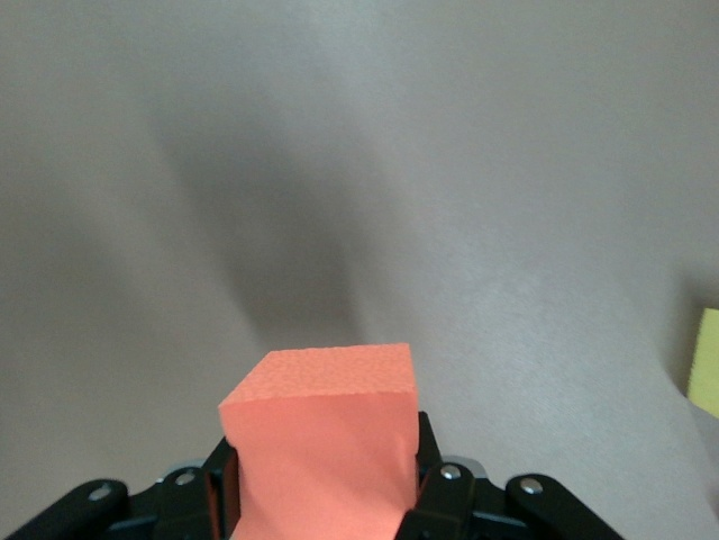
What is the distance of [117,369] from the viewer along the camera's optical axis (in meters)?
0.30

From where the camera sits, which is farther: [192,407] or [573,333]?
[192,407]

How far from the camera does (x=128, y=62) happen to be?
0.948 feet

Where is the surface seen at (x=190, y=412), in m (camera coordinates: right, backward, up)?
(-0.119, -0.300, -0.097)

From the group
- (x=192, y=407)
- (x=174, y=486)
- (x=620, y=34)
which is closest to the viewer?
(x=174, y=486)

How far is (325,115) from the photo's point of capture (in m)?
0.28

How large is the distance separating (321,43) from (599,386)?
280mm

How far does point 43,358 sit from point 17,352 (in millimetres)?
20

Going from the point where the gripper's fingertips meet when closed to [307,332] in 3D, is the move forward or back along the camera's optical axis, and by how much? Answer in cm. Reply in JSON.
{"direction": "forward", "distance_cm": 12.5}

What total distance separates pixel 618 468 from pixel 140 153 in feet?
1.23

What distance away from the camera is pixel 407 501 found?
0.12 meters

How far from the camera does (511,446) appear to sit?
0.28m

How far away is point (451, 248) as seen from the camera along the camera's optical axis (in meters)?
0.28

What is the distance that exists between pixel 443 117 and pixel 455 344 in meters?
0.14

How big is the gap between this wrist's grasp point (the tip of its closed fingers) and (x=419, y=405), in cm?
13.7

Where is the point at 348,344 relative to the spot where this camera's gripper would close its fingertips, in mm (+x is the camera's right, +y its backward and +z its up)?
(2, -123, 12)

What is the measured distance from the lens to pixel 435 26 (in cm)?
26.9

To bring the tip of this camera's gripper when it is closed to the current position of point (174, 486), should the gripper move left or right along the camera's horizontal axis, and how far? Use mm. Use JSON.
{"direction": "left", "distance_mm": 37}

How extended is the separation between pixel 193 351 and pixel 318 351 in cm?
16.1

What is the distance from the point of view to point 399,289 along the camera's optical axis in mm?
282

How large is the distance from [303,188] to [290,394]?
18.5 centimetres

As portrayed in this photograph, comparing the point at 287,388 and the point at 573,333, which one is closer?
the point at 287,388

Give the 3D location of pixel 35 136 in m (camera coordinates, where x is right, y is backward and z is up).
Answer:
(-0.226, -0.298, 0.093)

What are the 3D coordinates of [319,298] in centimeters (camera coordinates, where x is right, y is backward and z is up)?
(-2.8, -28.7, -1.8)

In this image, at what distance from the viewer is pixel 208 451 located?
0.987 feet

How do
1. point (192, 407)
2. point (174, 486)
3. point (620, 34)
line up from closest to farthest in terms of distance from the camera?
point (174, 486)
point (620, 34)
point (192, 407)

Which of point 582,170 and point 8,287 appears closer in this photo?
point 582,170
